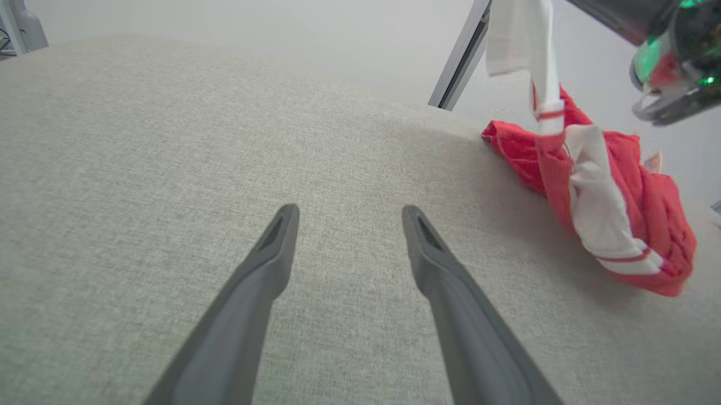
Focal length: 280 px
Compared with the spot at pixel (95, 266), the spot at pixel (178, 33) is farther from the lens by 20 inches.
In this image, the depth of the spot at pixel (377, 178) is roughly 9 inches.
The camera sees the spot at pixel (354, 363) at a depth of 5 inches.
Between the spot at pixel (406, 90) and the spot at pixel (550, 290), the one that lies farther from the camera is the spot at pixel (406, 90).
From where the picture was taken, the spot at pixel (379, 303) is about 6 inches away.
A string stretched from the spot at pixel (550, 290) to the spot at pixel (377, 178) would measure 6 inches.
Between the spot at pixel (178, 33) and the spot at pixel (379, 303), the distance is 30 inches.
